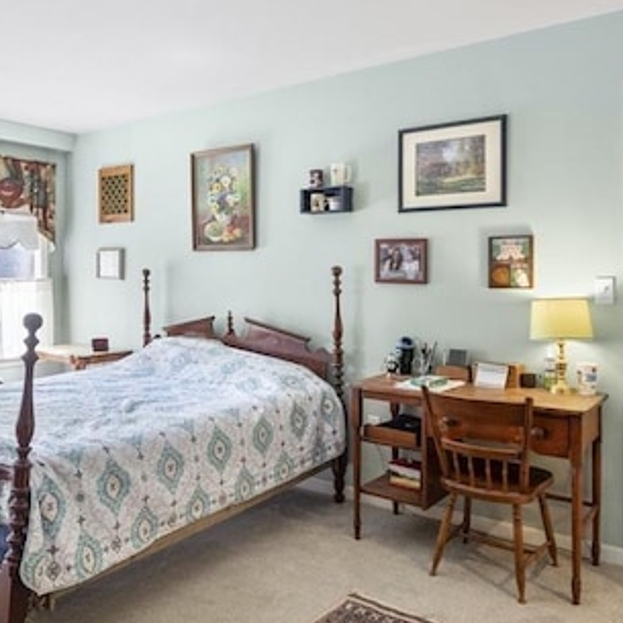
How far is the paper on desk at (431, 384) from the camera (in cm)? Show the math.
Edges: (399, 380), (462, 386)
True size ≈ 33.0 cm
Size in pixels = √((462 - 399)² + (386 - 380)²) = 63 px
Focal length ≈ 690 px
Depth = focal length × true size / size in pixels = 690 × 33.0 / 63 = 361.4 cm
